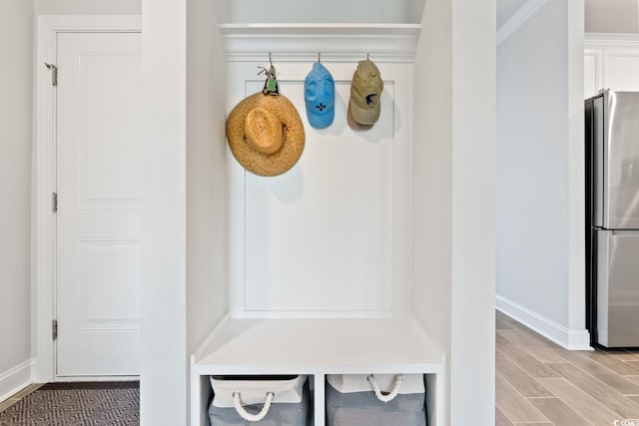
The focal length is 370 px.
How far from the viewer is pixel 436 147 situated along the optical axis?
4.36 ft

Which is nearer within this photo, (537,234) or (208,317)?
(208,317)

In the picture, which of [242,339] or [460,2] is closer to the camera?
[460,2]

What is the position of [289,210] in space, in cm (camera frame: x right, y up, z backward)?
(-14, 1, -171)

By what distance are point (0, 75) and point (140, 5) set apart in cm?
88

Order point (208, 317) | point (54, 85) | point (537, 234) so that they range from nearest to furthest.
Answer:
point (208, 317)
point (54, 85)
point (537, 234)

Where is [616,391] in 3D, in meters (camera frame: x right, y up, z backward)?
(1.76, -1.06, -2.18)

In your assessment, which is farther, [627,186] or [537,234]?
[537,234]

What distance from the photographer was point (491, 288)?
1.17 meters

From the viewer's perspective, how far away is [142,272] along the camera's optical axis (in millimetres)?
1162

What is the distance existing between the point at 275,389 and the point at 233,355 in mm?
186

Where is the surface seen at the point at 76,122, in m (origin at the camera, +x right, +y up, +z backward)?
(-1.53, 0.57, -2.31)

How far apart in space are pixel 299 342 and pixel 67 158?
1943mm

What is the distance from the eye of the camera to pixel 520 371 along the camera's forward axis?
8.01ft

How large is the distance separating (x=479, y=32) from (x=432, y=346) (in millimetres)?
1065

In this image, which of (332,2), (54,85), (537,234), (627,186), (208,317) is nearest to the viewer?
(208,317)

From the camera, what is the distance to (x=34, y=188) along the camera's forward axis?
2.29 metres

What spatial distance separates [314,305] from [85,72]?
2040 mm

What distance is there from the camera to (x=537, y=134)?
3.24 meters

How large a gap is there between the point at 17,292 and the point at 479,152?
2625mm

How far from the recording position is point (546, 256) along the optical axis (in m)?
3.11

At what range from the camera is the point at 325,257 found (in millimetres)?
1716

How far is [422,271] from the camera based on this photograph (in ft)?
4.96
